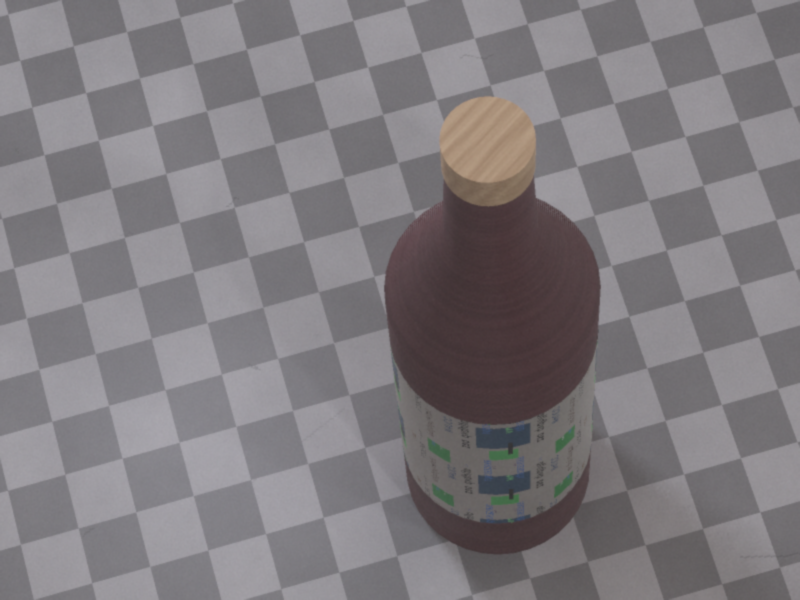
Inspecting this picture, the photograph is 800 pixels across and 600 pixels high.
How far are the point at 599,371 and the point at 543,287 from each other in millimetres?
229

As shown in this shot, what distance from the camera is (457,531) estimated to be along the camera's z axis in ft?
3.55

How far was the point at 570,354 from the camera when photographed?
928mm

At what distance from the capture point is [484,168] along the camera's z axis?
0.83 meters

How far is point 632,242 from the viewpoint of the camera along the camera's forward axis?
1149mm

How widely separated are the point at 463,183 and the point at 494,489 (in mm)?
217

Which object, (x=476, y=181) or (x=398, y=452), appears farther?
(x=398, y=452)

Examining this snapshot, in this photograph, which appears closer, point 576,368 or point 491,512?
point 576,368

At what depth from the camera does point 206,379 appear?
113.2 cm

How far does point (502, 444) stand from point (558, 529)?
127 mm

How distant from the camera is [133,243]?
1.16 meters

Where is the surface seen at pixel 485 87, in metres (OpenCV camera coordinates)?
(0.038, -0.094, 1.181)

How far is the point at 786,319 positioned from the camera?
1.13m

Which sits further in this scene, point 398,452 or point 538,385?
point 398,452

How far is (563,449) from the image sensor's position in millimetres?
1010

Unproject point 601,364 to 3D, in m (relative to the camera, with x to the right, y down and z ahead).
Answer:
(0.085, 0.027, 1.127)

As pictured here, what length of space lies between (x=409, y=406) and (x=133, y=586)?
175mm
